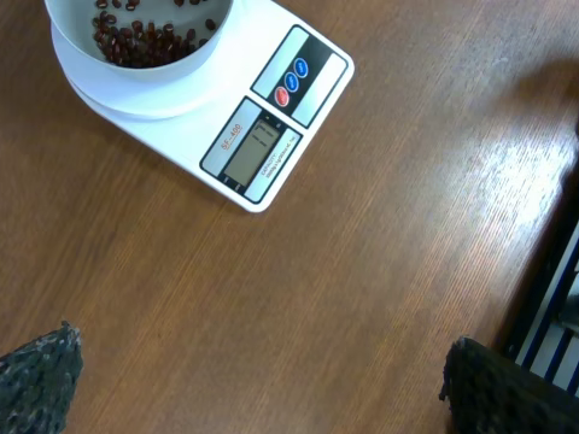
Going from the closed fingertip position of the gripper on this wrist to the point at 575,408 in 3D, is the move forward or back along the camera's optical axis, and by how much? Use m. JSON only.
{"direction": "back", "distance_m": 0.030}

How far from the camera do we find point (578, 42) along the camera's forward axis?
36.8 cm

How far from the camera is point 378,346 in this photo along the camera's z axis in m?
0.320

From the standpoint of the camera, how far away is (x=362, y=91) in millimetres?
341

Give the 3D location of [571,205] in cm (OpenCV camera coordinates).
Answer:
(24.4, -1.0, 35.0)

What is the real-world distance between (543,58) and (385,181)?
0.621 feet

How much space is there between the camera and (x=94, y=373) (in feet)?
0.963

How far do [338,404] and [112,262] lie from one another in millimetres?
212

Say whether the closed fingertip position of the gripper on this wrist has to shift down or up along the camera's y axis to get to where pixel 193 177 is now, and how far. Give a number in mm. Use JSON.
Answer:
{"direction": "up", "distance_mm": 66}

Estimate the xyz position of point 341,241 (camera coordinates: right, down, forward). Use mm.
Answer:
(43, 20, 326)

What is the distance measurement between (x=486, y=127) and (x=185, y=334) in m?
0.310

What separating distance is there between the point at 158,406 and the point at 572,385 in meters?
0.325

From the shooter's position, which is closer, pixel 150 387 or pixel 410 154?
pixel 150 387

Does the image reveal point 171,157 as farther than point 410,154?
No

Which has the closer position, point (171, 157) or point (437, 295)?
point (171, 157)

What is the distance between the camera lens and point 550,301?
1.052 feet

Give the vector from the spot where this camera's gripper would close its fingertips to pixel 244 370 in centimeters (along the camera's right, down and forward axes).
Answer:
(-3.0, 8.7, 21.2)

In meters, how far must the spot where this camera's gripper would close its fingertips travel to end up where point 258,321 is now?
0.223

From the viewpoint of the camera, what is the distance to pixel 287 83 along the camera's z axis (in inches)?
12.35

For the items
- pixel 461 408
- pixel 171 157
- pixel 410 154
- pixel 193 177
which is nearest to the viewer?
pixel 461 408

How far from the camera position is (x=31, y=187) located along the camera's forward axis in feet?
0.993

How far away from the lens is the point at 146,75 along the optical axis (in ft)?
0.802

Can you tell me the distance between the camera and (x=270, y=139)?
310mm

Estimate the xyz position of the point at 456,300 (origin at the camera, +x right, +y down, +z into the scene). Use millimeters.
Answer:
(138, 70, 332)

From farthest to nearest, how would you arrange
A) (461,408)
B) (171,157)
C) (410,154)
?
(410,154) > (171,157) > (461,408)

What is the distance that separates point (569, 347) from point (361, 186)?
208mm

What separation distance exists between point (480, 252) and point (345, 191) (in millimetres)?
126
